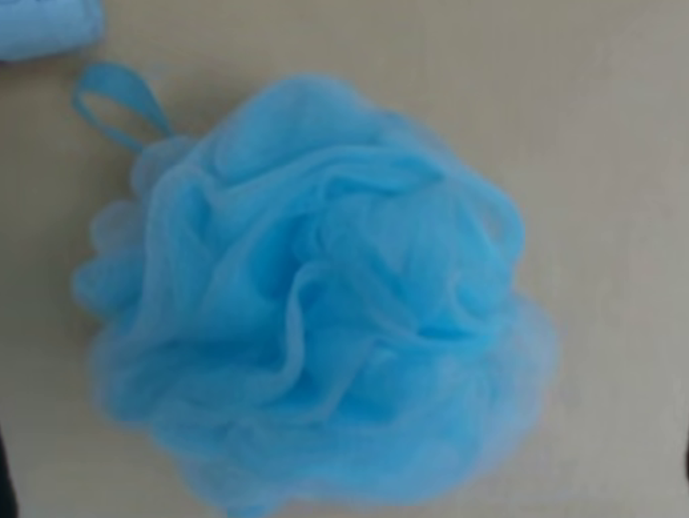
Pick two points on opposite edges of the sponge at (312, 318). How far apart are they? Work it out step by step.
Actual size ≈ 12.3 cm
Opposite edges: (255, 95), (360, 500)
Apparent size = √((360 - 255)² + (500 - 95)²) = 418 px
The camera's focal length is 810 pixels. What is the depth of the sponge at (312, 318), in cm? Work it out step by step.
Depth = focal length × actual size / apparent size = 810 × 12.3 / 418 = 23.8 cm
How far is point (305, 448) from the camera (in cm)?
22.7
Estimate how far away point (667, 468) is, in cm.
32.6
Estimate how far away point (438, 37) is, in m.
0.359
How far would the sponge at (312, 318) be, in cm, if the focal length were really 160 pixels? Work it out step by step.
Depth = focal length × actual size / apparent size = 160 × 12.3 / 418 = 4.7 cm
